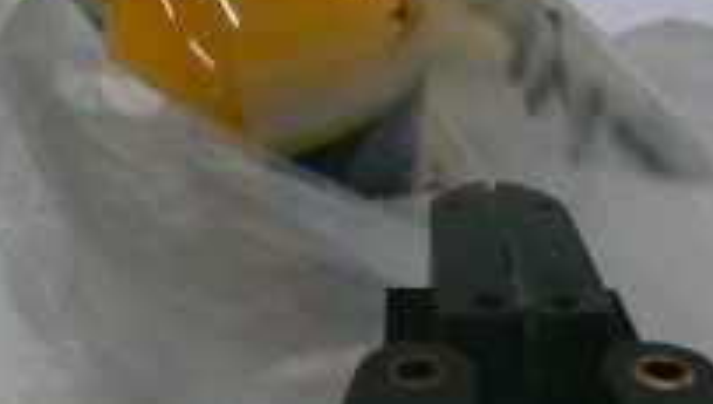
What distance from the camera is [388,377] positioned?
70 millimetres

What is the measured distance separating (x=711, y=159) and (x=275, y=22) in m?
0.175

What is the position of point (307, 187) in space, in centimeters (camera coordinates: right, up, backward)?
(-0.7, 0.2, -12.1)

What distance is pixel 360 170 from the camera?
13.3 centimetres

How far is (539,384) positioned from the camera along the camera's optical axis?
3.03 inches

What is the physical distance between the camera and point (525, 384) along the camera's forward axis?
7.8cm

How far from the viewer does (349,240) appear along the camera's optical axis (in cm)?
12.7

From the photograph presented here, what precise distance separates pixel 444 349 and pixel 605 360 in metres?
0.015

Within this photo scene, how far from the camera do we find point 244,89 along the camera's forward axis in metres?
0.122

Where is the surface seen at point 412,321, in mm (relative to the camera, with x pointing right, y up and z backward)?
(7, -14, -87)

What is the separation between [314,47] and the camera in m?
0.127

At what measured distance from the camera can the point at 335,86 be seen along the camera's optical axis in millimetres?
114

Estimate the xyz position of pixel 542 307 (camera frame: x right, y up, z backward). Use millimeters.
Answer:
(19, -11, -78)

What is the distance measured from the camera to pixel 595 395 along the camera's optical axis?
6.9 centimetres
